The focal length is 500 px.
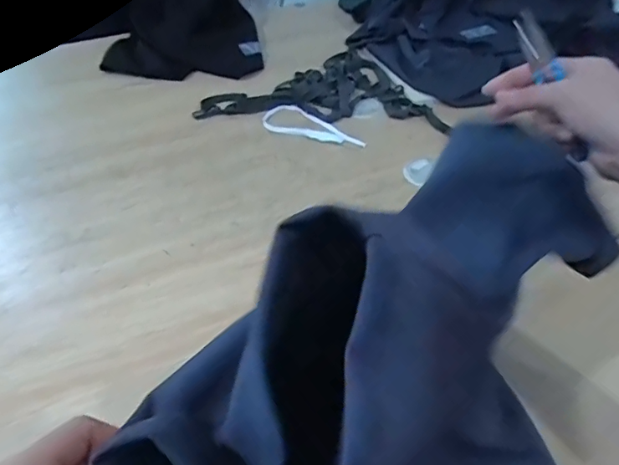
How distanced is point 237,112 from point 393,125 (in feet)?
0.808

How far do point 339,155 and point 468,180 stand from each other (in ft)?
1.259

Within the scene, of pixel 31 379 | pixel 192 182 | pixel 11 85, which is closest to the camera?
pixel 31 379

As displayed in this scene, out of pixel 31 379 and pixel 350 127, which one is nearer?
pixel 31 379

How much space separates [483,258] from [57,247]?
48.7 cm

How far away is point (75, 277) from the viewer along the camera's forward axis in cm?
55.0

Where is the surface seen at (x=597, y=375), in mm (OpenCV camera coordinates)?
(275, 137, 478)

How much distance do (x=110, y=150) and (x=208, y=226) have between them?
233mm

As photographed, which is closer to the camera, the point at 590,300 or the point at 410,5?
the point at 590,300

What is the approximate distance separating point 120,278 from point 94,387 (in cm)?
13.1

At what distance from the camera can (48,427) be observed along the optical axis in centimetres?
43.2

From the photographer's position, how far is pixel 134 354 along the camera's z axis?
480mm

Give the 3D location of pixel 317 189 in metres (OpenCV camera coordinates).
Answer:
(0.010, -0.057, 0.657)

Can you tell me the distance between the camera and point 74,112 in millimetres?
802

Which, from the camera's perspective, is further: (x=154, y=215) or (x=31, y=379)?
(x=154, y=215)

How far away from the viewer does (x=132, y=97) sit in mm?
835

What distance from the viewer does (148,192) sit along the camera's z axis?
0.669m

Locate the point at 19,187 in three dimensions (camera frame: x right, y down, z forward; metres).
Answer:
(-0.382, -0.059, 0.661)

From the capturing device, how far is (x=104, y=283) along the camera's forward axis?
1.789 ft

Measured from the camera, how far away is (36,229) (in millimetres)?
606

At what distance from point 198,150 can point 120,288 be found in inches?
10.47

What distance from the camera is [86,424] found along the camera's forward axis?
0.235 metres

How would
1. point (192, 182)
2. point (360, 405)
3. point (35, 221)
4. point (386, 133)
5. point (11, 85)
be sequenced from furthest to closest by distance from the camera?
1. point (11, 85)
2. point (386, 133)
3. point (192, 182)
4. point (35, 221)
5. point (360, 405)
